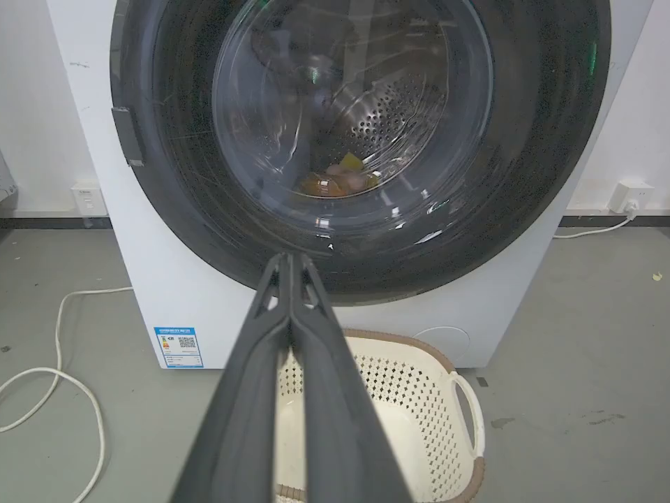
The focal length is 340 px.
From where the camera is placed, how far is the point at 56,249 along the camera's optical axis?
3.069ft

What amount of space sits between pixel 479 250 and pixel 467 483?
0.868 ft

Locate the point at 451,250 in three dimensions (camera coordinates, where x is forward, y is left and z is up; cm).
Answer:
(44.8, -14.6, 0.1)

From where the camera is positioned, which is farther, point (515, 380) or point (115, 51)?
point (515, 380)

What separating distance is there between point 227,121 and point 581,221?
3.943 feet

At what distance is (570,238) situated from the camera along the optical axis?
1.120m

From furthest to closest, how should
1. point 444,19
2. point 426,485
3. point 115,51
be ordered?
point 426,485
point 444,19
point 115,51

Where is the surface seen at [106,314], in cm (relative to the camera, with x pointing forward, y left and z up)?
(73.8, 53.1, -14.9)

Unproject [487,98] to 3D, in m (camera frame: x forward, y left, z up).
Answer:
(0.387, -0.168, 0.168)

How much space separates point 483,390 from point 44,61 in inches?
49.38

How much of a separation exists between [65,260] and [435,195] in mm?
1012

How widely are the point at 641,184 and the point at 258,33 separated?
1294mm

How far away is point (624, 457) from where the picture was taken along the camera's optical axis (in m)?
0.582

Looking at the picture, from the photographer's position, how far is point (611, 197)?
1.143 m

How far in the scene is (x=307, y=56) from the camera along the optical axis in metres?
0.367

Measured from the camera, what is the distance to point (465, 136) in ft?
1.376

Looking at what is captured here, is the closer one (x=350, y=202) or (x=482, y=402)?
(x=350, y=202)

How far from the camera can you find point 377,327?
0.579m

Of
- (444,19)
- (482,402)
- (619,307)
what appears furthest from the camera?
(619,307)

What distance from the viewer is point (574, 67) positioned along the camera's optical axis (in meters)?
0.335

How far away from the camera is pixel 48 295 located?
0.776 metres

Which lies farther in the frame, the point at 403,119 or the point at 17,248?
the point at 17,248

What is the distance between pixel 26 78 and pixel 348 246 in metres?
0.977
